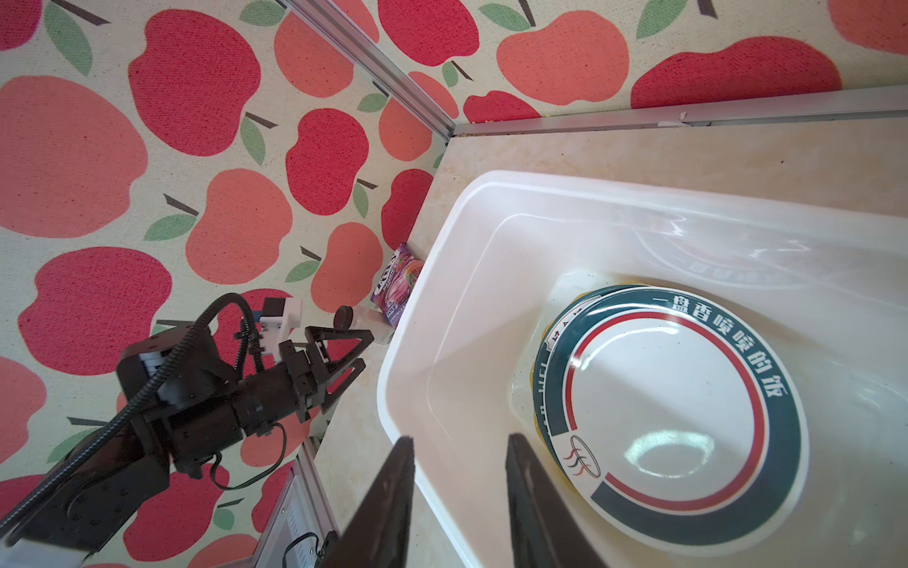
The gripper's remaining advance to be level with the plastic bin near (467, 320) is 8.5 in.
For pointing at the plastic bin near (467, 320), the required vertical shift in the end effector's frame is down.
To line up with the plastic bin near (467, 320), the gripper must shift right.
